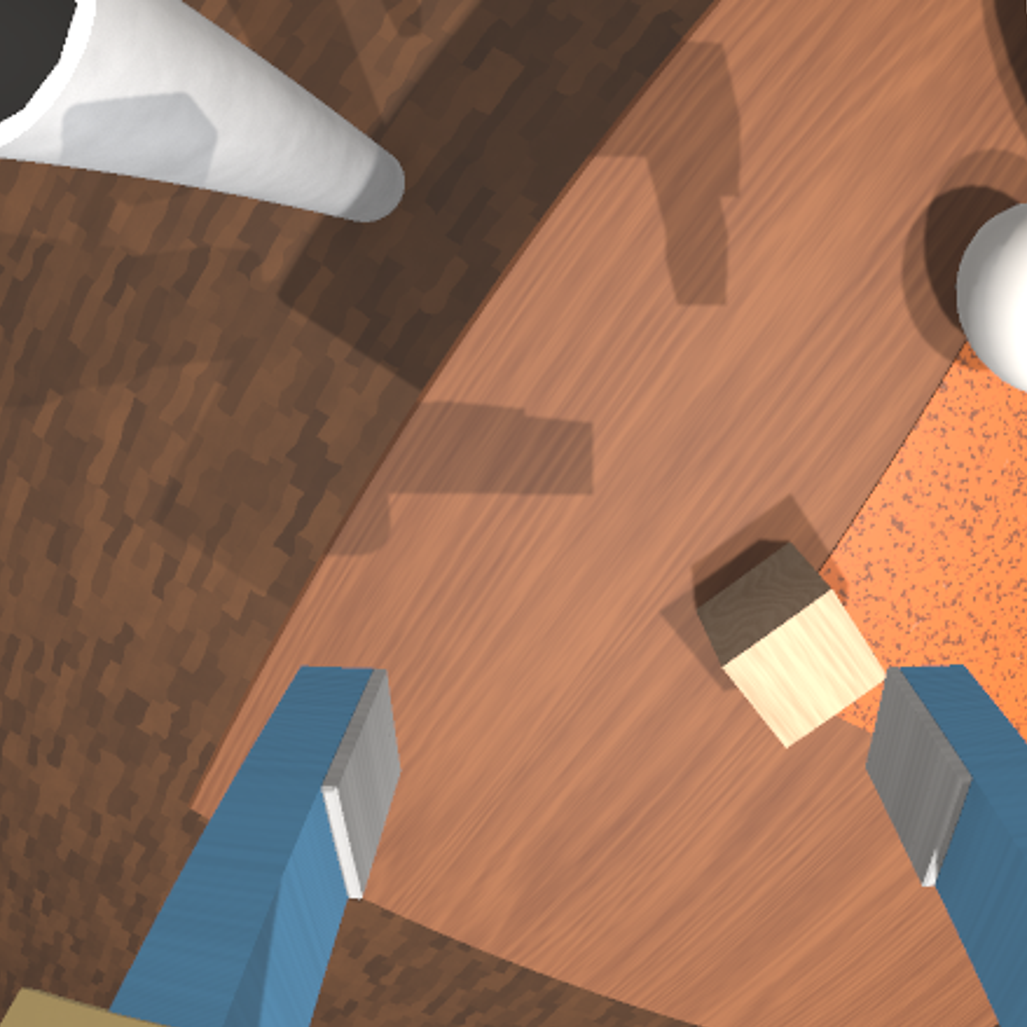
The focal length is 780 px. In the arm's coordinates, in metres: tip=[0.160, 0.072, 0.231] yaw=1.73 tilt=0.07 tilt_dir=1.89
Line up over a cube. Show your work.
Cube: at (789, 644)
Spot straight below the gripper: (580, 477)
Gap right in the picture ≈ 0.066 m
Gap up in the picture ≈ -0.043 m
Picture right, in the arm's axes = (cos(yaw), sin(yaw)) = (cos(1.73), sin(1.73)) = (-0.159, 0.987)
Picture up, in the arm's axes = (-sin(yaw), cos(yaw)) = (-0.987, -0.159)
Move = gap right × picture right + gap up × picture up = 0.066 × (-0.159, 0.987) + (-0.043) × (-0.987, -0.159) = (0.032, 0.072) m
New position = tip + move = (0.160, 0.072) + (0.032, 0.072) = (0.192, 0.144) m
Distance to move = √(0.032² + 0.072²) = 0.079 m
Lined up to begin with (within 0.02 m)? 0.079 ≥ 0.02, so no
